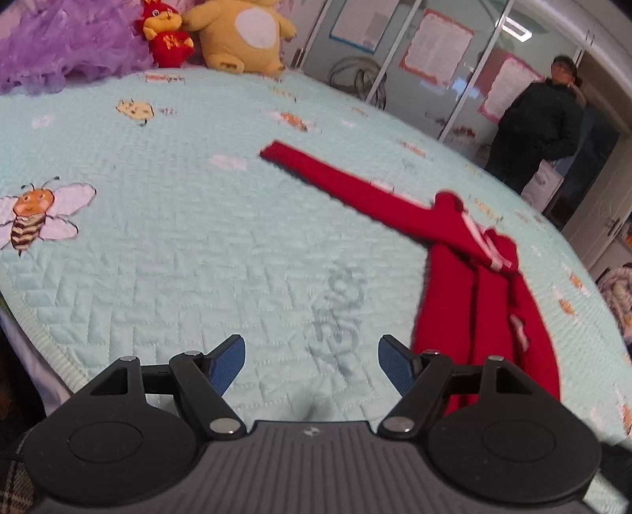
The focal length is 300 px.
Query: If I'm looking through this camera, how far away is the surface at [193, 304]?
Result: ~192 millimetres
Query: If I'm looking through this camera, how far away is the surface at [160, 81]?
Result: ~577 millimetres
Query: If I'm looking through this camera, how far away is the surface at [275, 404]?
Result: ~161 millimetres
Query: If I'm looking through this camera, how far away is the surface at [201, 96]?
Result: ~572 millimetres
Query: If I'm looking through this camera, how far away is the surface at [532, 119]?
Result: ~1274 millimetres
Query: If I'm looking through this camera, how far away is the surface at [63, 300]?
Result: ~142 millimetres
